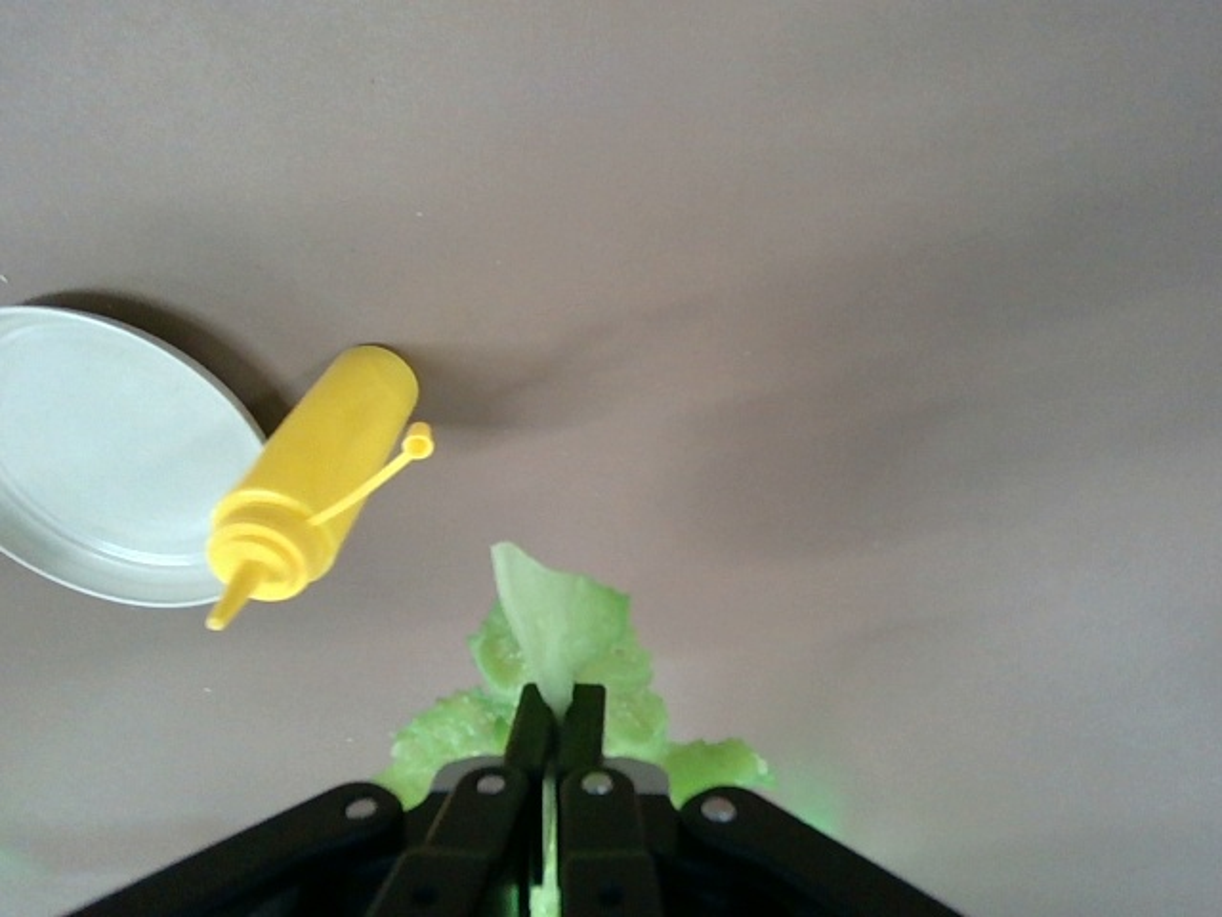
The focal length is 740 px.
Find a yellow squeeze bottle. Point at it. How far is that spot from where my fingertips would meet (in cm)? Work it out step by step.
Where the fingertips would meet: at (566, 731), depth ≈ 16.4 cm
Yellow squeeze bottle: at (281, 524), depth ≈ 26.8 cm
Ahead = object depth − fingertip depth = 26.8 − 16.4 = 10.4 cm
Right of the fingertips ≈ -11.1 cm
Down from the fingertips ≈ -3.7 cm
Total distance = √(ahead² + right² + down²) = √(10.4² + (-11.1)² + (-3.7)²) = 15.7 cm
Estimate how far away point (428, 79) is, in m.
0.31
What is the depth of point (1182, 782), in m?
0.56
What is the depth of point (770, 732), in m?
0.55
